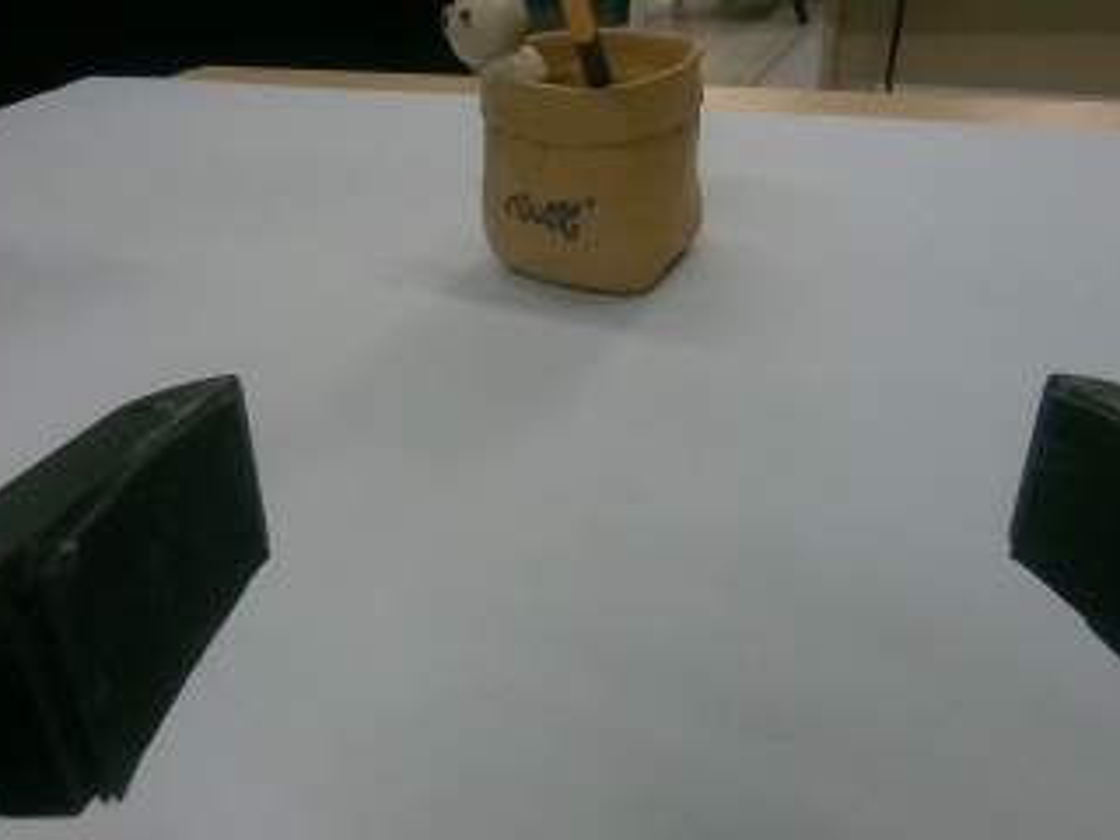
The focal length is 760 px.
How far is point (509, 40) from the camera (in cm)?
25.0
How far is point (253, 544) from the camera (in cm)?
8.5
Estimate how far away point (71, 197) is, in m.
0.430
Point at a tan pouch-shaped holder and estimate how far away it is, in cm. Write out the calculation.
Location: (593, 211)
Edges: (484, 161), (694, 161)
Apparent size = 694 - 484 = 210 px
True size ≈ 7.6 cm
Distance from the camera = focal length × true size / apparent size = 760 × 7.6 / 210 = 27.5 cm
